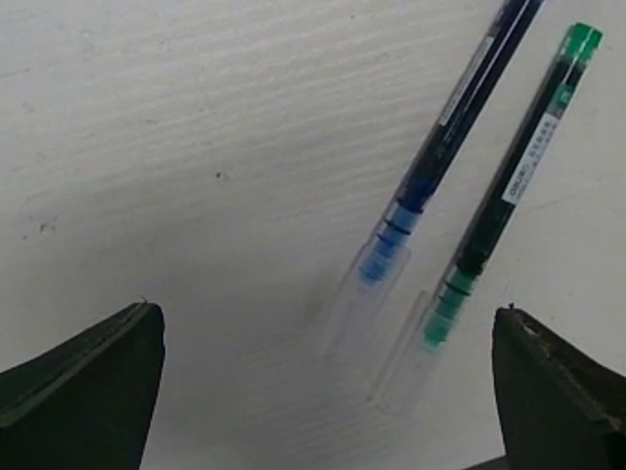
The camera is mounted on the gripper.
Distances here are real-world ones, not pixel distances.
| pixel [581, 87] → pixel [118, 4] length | 143 mm |
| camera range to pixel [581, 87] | 226 mm |
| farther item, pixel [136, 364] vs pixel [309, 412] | Pixel [309, 412] |
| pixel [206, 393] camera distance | 243 mm |
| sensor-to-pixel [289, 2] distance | 208 mm |
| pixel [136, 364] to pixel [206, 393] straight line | 112 mm |
